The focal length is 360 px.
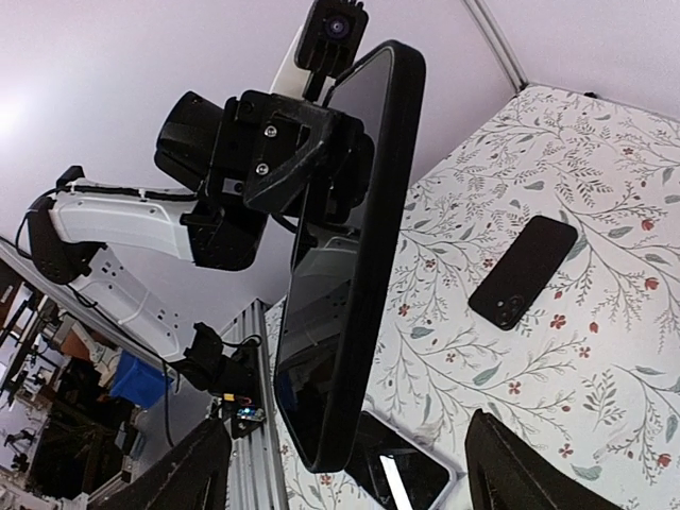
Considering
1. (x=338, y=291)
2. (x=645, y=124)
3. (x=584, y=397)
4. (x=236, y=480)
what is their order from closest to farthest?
(x=338, y=291)
(x=584, y=397)
(x=645, y=124)
(x=236, y=480)

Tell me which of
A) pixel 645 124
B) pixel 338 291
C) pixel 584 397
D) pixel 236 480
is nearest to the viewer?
pixel 338 291

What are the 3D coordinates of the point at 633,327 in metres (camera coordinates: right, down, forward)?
(0.265, 0.068, 0.251)

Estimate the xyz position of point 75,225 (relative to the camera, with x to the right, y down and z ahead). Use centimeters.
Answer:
(-28.5, -3.0, 31.7)

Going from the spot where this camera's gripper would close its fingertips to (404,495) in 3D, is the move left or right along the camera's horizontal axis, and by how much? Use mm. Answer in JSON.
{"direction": "right", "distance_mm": 59}

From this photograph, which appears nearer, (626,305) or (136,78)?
(626,305)

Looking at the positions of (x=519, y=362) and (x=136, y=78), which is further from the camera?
(x=136, y=78)

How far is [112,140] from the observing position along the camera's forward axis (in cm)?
53.8

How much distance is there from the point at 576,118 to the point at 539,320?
343 millimetres

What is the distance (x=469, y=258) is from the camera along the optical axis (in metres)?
0.45

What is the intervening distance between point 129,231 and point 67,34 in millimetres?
448

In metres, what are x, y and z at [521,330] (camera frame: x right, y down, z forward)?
(0.185, 0.080, 0.338)

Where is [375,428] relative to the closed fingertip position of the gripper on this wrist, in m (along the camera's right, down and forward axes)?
(0.035, 0.139, 0.272)

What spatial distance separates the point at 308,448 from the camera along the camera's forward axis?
111 mm

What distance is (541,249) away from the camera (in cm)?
37.3

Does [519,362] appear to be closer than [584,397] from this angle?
No

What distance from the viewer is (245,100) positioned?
190 millimetres

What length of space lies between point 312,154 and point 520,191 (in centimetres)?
40.8

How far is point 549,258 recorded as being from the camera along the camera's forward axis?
0.36 meters

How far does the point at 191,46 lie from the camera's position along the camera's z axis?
0.50m

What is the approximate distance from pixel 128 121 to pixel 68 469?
3542mm

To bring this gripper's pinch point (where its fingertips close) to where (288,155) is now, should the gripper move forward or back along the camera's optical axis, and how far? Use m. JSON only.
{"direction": "forward", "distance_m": 0.093}

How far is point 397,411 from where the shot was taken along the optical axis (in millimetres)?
376

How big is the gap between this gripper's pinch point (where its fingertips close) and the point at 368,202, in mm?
68

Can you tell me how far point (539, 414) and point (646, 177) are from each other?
0.30 m

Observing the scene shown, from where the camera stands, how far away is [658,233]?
277 mm

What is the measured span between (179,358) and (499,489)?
19.82 inches
